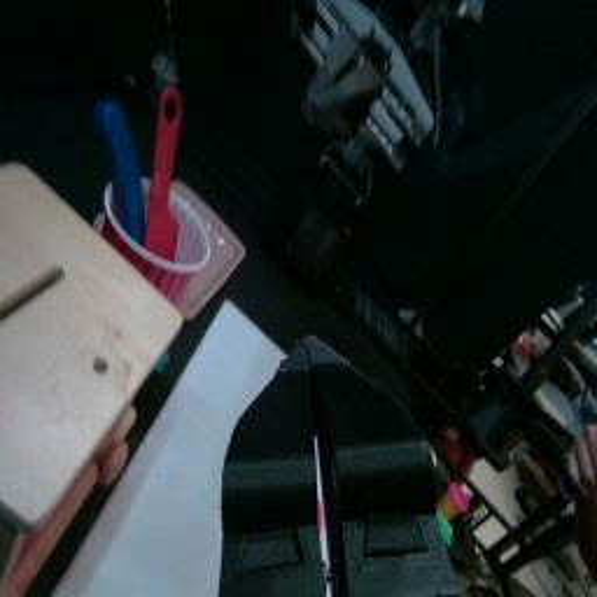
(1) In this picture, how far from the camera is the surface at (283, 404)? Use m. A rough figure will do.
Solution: I'd estimate 0.09 meters.
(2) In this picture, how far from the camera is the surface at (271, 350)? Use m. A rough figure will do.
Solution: I'd estimate 0.44 meters.
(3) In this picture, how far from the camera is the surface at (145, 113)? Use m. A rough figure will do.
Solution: I'd estimate 0.56 meters.
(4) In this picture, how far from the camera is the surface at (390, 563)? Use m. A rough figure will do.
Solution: I'd estimate 0.07 meters.
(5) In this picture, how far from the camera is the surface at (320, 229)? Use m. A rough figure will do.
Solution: I'd estimate 0.54 meters.
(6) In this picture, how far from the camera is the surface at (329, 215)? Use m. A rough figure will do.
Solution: I'd estimate 0.53 meters.
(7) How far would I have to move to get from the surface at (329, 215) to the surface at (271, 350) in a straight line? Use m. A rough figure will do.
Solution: That's roughly 0.18 meters.
